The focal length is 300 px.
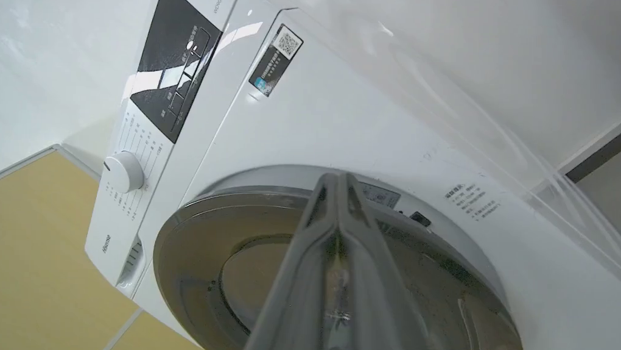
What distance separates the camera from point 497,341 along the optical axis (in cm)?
29.2

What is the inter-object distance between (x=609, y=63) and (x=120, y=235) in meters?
1.033

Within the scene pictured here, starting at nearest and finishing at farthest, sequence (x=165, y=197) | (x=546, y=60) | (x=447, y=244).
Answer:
(x=447, y=244) → (x=165, y=197) → (x=546, y=60)

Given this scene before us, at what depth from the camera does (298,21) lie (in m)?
0.255

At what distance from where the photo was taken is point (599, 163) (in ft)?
2.226

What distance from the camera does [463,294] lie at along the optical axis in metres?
0.274

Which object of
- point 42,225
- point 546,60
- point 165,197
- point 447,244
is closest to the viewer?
point 447,244

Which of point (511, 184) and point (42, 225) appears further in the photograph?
point (42, 225)

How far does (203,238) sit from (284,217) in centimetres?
13.1

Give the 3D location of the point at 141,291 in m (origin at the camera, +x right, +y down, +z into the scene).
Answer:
(-0.309, 0.213, 0.571)

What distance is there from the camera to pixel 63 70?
0.894 meters

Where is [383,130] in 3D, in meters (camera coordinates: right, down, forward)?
(0.068, -0.042, 0.273)

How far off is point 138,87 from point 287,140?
192mm

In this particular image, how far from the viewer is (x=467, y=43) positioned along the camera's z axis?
642 mm

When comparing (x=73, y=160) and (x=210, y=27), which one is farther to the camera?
(x=73, y=160)

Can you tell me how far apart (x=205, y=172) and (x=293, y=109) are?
15.2cm

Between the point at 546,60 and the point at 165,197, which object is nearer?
the point at 165,197

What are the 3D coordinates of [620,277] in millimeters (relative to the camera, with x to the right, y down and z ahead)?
(334, 111, 292)

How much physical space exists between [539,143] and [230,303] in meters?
0.788

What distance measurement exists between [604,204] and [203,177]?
83.9 centimetres

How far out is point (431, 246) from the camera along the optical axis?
0.838ft

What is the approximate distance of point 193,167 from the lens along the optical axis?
1.247 feet

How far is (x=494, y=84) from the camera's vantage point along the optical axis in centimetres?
66.7
